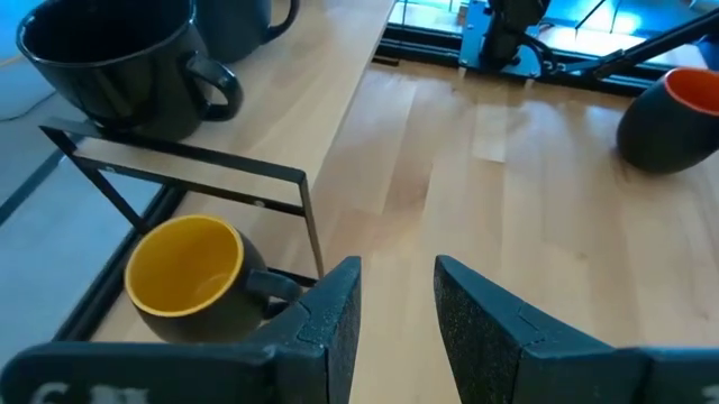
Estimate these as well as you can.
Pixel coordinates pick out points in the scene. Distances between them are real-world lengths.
How far is it from the spot at pixel (608, 297) over to the spot at pixel (240, 276)? Answer: roughly 36.7 centimetres
Give the depth of the yellow mug relative to the camera. Answer: roughly 32.0 centimetres
Under 17 centimetres from the camera, the spot at pixel (513, 259)? Write 1 for yes and 0 for no. Answer: 0
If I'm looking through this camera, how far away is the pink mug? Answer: not found
What is the distance between the camera and the orange-red mug? Answer: roughly 40.6 centimetres
